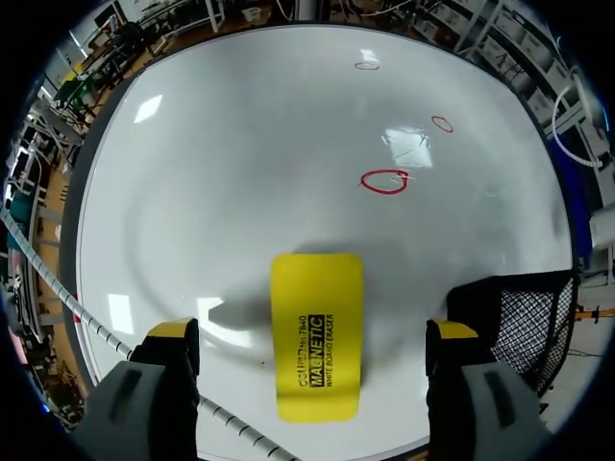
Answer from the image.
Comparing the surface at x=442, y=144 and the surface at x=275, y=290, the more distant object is the surface at x=442, y=144.
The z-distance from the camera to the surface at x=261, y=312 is 123 millimetres.
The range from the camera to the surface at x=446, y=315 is 126 millimetres.
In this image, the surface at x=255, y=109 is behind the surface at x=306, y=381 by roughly 60 millimetres.
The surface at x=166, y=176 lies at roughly 139 millimetres from the camera.
